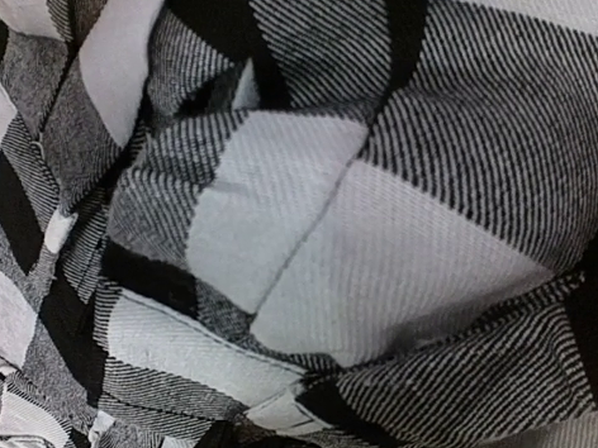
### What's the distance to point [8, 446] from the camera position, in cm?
13.4 centimeters or so.

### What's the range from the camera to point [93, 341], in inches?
Roughly 4.5 inches from the viewpoint.

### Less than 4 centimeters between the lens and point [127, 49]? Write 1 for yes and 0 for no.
0

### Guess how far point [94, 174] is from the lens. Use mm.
Approximately 94 millimeters.

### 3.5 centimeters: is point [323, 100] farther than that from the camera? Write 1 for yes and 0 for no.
1

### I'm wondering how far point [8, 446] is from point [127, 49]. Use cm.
Looks like 16.2 centimeters.

